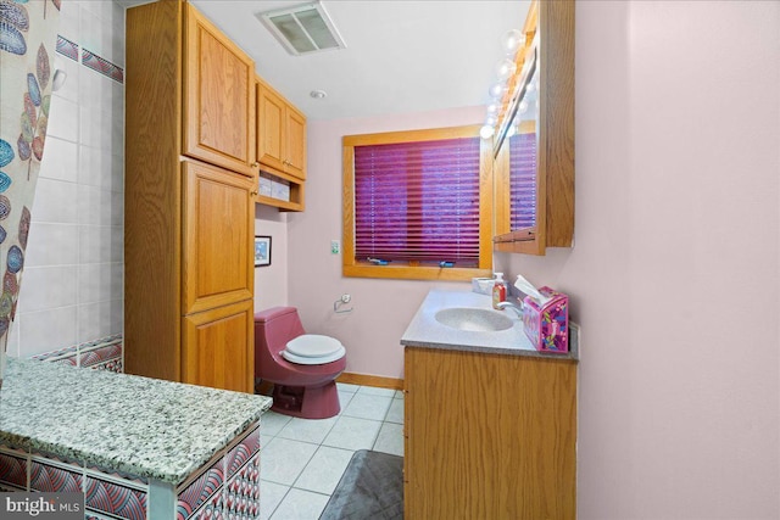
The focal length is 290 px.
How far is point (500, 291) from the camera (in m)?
1.678
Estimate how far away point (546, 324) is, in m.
0.985
